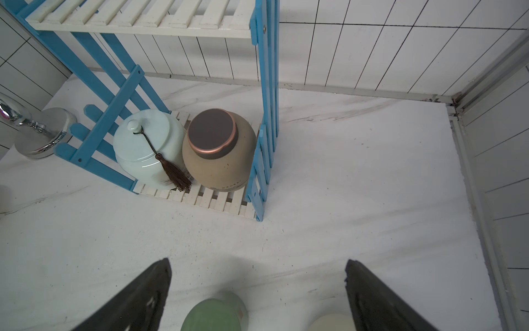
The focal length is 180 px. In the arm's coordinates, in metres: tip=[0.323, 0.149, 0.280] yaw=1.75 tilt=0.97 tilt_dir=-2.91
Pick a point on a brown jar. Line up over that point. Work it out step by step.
Brown jar: at (219, 140)
Where the gripper would land: (269, 275)
Error right in the image ≈ -0.062 m
Error up in the image ≈ 0.150 m
Image right, in the arm's axes = (cos(yaw), sin(yaw)) = (cos(1.75), sin(1.75)) = (-0.178, 0.984)
Image up, in the arm's axes = (-sin(yaw), cos(yaw)) = (-0.984, -0.178)
Move = error right * image right + error up * image up = -0.062 * (-0.178, 0.984) + 0.150 * (-0.984, -0.178) = (-0.137, -0.088) m
New position = tip + move = (0.323, 0.149) + (-0.137, -0.088) = (0.186, 0.061) m
Length of the move = sqrt((-0.137)^2 + (-0.088)^2) = 0.163 m
Lined up to begin with (within 0.02 m)? 0.163 >= 0.02, so no
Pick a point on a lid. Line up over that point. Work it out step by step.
Lid: at (133, 149)
Where the gripper would land: (269, 275)
Error right in the image ≈ -0.213 m
Error up in the image ≈ 0.163 m
Image right, in the arm's axes = (cos(yaw), sin(yaw)) = (cos(1.75), sin(1.75)) = (-0.178, 0.984)
Image up, in the arm's axes = (-sin(yaw), cos(yaw)) = (-0.984, -0.178)
Move = error right * image right + error up * image up = -0.213 * (-0.178, 0.984) + 0.163 * (-0.984, -0.178) = (-0.122, -0.239) m
New position = tip + move = (0.323, 0.149) + (-0.122, -0.239) = (0.201, -0.090) m
Length of the move = sqrt((-0.122)^2 + (-0.239)^2) = 0.268 m
Lined up to begin with (within 0.02 m)? 0.268 >= 0.02, so no
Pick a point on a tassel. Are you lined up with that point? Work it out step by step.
Tassel: at (177, 176)
Where the gripper would land: (269, 275)
Error right in the image ≈ -0.158 m
Error up in the image ≈ 0.141 m
Image right, in the arm's axes = (cos(yaw), sin(yaw)) = (cos(1.75), sin(1.75)) = (-0.178, 0.984)
Image up, in the arm's axes = (-sin(yaw), cos(yaw)) = (-0.984, -0.178)
Move = error right * image right + error up * image up = -0.158 * (-0.178, 0.984) + 0.141 * (-0.984, -0.178) = (-0.111, -0.181) m
New position = tip + move = (0.323, 0.149) + (-0.111, -0.181) = (0.212, -0.032) m
Length of the move = sqrt((-0.111)^2 + (-0.181)^2) = 0.212 m
Lined up (within 0.02 m)? 0.212 >= 0.02, so no
